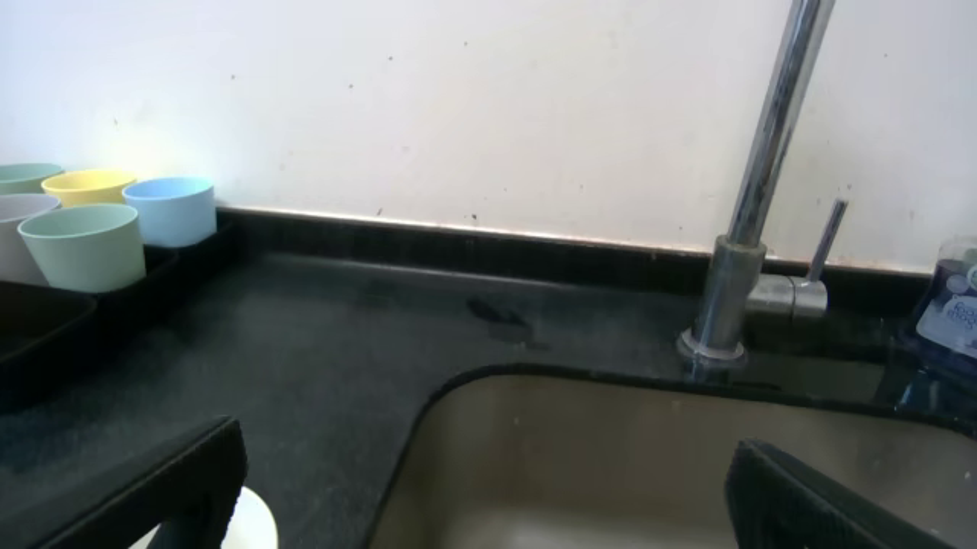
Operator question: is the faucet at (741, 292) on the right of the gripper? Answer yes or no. Yes.
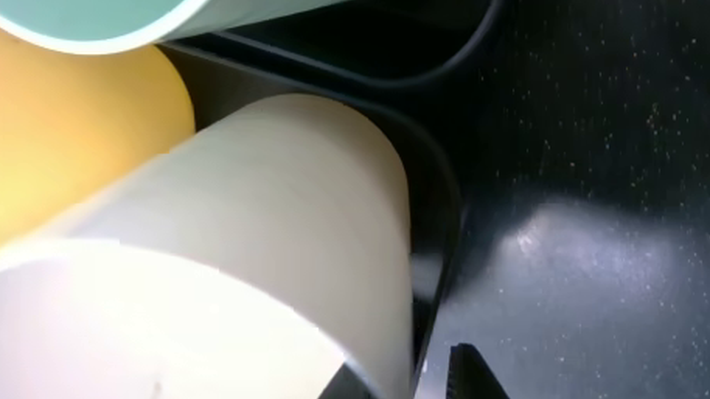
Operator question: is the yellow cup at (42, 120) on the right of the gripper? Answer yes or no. No.
